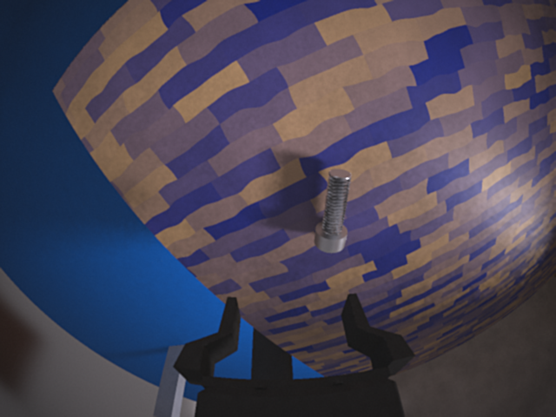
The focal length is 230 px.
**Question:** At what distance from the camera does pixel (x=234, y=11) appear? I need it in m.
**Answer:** Approximately 0.104 m.

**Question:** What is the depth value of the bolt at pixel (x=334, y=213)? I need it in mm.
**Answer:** Approximately 160 mm.

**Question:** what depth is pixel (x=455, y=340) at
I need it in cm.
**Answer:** Approximately 38.7 cm.

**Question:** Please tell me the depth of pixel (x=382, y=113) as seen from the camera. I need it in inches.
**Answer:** Approximately 5.5 in.

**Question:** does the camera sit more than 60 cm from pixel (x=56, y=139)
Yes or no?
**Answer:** Yes.

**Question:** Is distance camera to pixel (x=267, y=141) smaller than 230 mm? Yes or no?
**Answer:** Yes.

